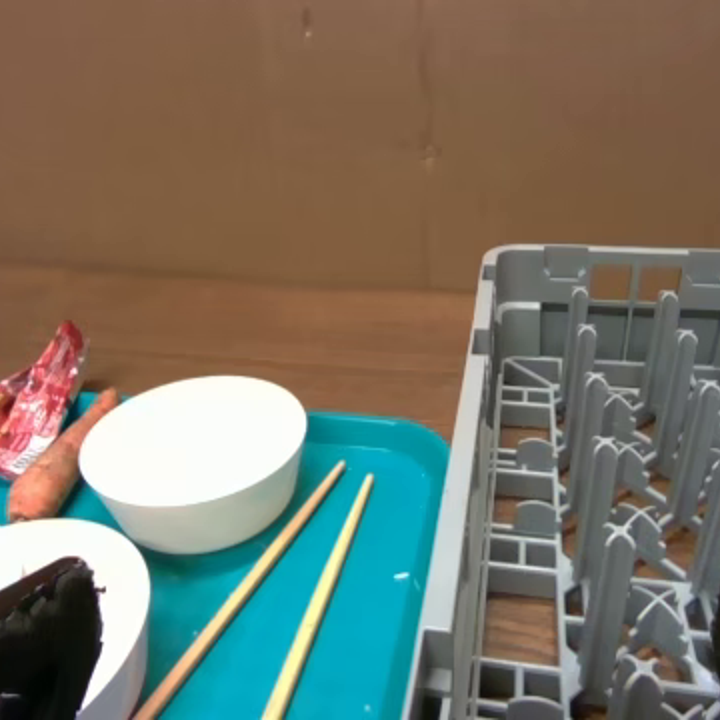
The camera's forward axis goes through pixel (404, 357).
What is the vector from the point where the gripper's fingertips close together to the red wrapper? Camera axes: x right, y down, z forward. Unit: cm.
(-26.3, 1.2, 32.8)
